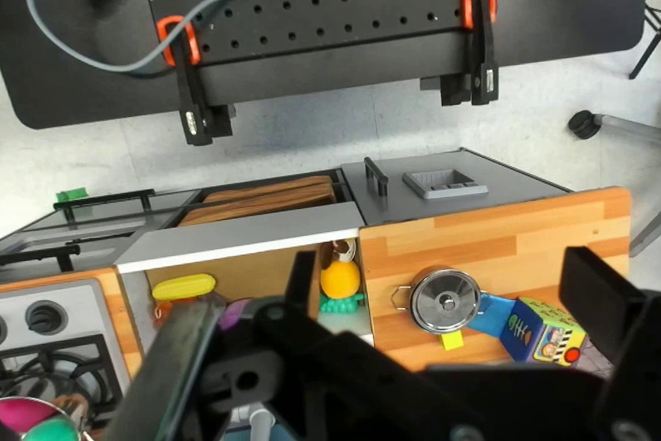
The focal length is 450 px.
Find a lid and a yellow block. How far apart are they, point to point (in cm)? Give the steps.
Lid: pixel (446, 294), depth ≈ 64.1 cm
Yellow block: pixel (451, 339), depth ≈ 67.4 cm
Gap in the image plane ≈ 7.3 cm
Depth gap = 67.4 − 64.1 = 3.3 cm
Distance = √(gap in the image plane² + depth gap²) = √(7.3² + 3.3²) = 8.0 cm
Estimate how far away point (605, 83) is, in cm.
119.1
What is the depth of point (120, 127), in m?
1.140
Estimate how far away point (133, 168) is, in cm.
117.1
